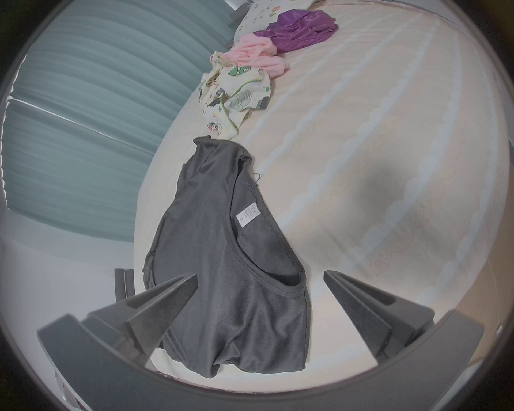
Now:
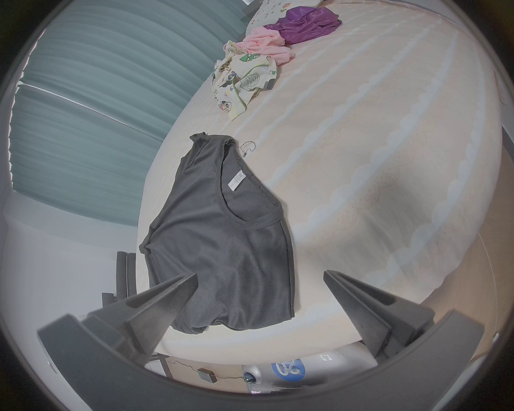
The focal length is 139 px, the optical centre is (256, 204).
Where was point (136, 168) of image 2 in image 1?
[129, 184]
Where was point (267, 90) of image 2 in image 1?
[260, 109]
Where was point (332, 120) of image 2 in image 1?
[342, 158]
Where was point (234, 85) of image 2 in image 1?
[223, 105]
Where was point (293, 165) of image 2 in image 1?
[299, 216]
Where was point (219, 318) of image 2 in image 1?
[230, 359]
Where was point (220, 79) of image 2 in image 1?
[208, 96]
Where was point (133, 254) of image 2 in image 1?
[131, 271]
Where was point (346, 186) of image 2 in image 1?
[359, 249]
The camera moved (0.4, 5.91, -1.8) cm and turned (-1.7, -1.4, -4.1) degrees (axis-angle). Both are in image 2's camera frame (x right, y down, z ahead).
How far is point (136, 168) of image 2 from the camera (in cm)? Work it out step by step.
Match in image 1: (129, 184)
Lens distortion: too large to triangulate
Depth by eye ≈ 140.0 cm
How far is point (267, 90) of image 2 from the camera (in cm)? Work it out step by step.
Match in image 1: (260, 109)
Lens distortion: too large to triangulate
Depth by eye ≈ 24.2 cm
